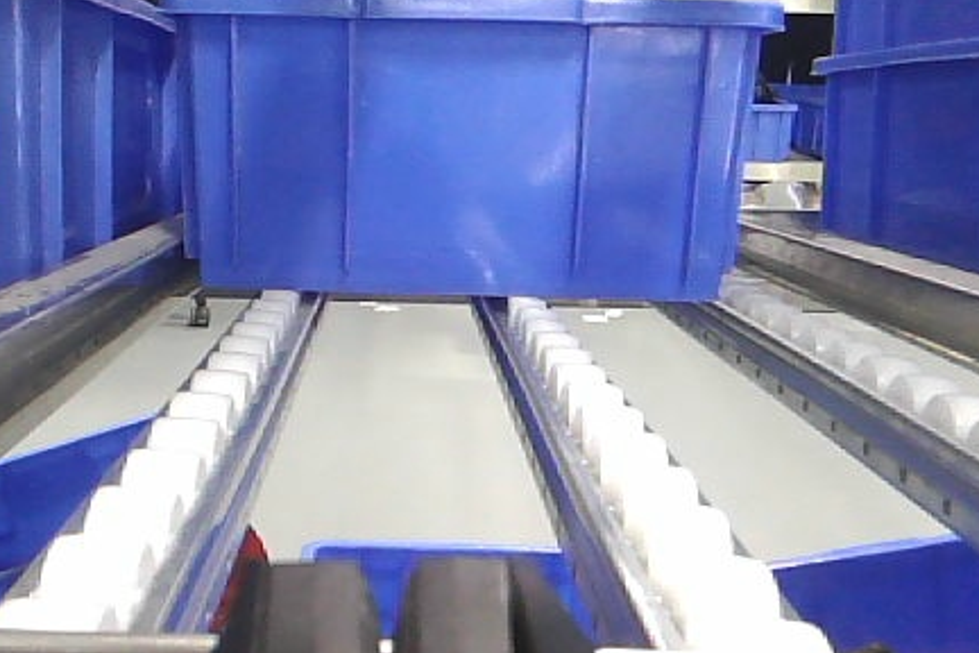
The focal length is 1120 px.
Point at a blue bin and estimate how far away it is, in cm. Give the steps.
Location: (386, 141)
Opposite edges: (187, 136), (737, 153)
Apparent span = √((737 - 187)² + (153 - 136)²) = 550 px
Physical span ≈ 32.4 cm
Distance from the camera = focal length · physical span / apparent span = 1120 · 32.4 / 550 = 66.0 cm
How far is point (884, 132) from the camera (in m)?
0.889
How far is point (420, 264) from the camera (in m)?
0.682
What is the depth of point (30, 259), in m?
0.588
